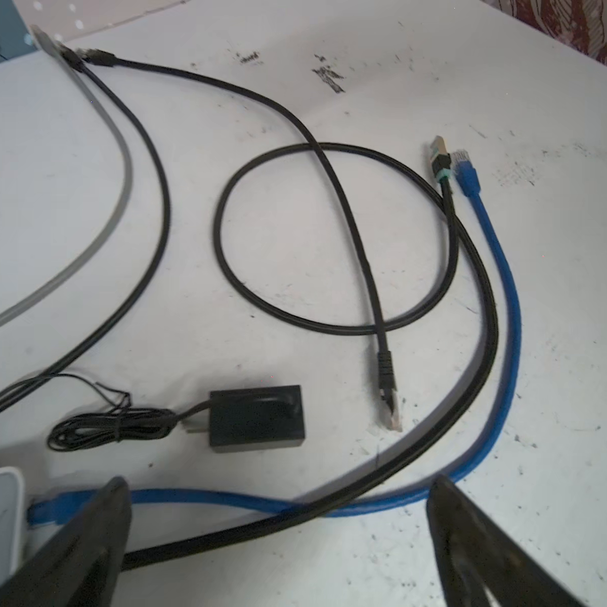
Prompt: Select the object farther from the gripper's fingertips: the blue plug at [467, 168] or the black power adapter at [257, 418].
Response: the blue plug

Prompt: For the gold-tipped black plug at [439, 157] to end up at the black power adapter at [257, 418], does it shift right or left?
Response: left

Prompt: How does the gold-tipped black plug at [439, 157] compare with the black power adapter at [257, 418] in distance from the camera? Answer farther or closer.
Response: farther

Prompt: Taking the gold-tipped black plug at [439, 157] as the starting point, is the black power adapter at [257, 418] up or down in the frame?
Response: down

